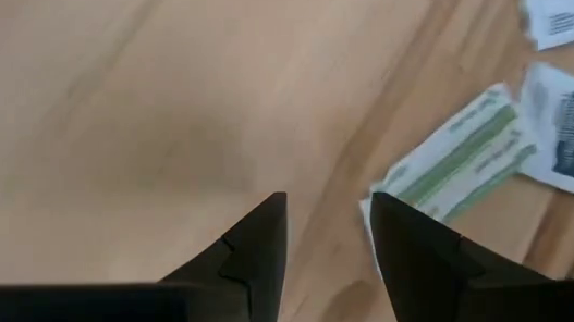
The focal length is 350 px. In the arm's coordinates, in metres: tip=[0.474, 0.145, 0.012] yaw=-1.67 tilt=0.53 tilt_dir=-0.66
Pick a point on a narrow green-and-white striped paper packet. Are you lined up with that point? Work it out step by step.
Narrow green-and-white striped paper packet: at (474, 151)
Going straight down, the gripper lands at: (319, 201)
Gap right in the picture: about 0.065 m
Gap up in the picture: about 0.019 m
Picture right, in the arm's axes = (cos(yaw), sin(yaw)) = (cos(-1.67), sin(-1.67)) = (-0.099, -0.995)
Picture up, in the arm's axes = (-sin(yaw), cos(yaw)) = (0.995, -0.099)
Move = gap right * picture right + gap up * picture up = 0.065 * (-0.099, -0.995) + 0.019 * (0.995, -0.099) = (0.012, -0.067) m
Target = tip + move = (0.474, 0.145) + (0.012, -0.067) = (0.486, 0.078) m
Distance to move = sqrt(0.012^2 + (-0.067)^2) = 0.068 m
Lined up (within 0.02 m)? 0.068 >= 0.02, so no
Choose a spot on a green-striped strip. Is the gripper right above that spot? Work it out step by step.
Green-striped strip: at (428, 184)
Going straight down, the gripper lands at: (319, 201)
Gap right in the picture: about 0.045 m
Gap up in the picture: about 0.005 m
Picture right, in the arm's axes = (cos(yaw), sin(yaw)) = (cos(-1.67), sin(-1.67)) = (-0.099, -0.995)
Picture up, in the arm's axes = (-sin(yaw), cos(yaw)) = (0.995, -0.099)
Move = gap right * picture right + gap up * picture up = 0.045 * (-0.099, -0.995) + 0.005 * (0.995, -0.099) = (0.001, -0.045) m
Target = tip + move = (0.474, 0.145) + (0.001, -0.045) = (0.475, 0.100) m
Distance to move = sqrt(0.001^2 + (-0.045)^2) = 0.045 m
Lined up (within 0.02 m)? 0.045 >= 0.02, so no
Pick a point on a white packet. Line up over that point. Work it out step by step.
White packet: at (571, 107)
Going straight down, the gripper lands at: (319, 201)
Gap right in the picture: about 0.122 m
Gap up in the picture: about 0.040 m
Picture right, in the arm's axes = (cos(yaw), sin(yaw)) = (cos(-1.67), sin(-1.67)) = (-0.099, -0.995)
Picture up, in the arm's axes = (-sin(yaw), cos(yaw)) = (0.995, -0.099)
Move = gap right * picture right + gap up * picture up = 0.122 * (-0.099, -0.995) + 0.040 * (0.995, -0.099) = (0.028, -0.125) m
Target = tip + move = (0.474, 0.145) + (0.028, -0.125) = (0.502, 0.020) m
Distance to move = sqrt(0.028^2 + (-0.125)^2) = 0.128 m
Lined up before moving (within 0.02 m)? 0.128 >= 0.02, so no
